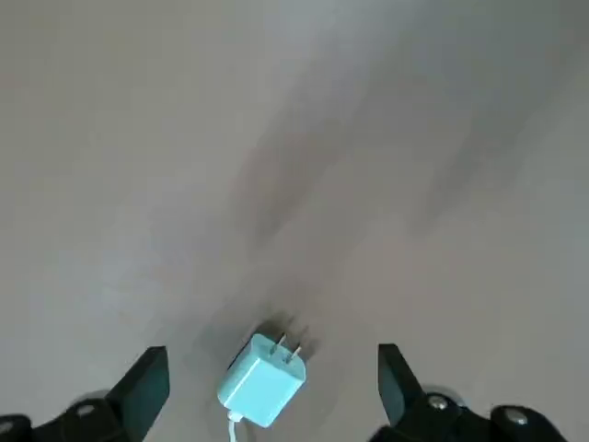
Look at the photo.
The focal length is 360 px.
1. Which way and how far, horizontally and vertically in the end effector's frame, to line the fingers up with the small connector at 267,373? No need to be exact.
left by 9 mm, down by 47 mm
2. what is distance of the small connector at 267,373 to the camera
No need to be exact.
roughly 223 mm
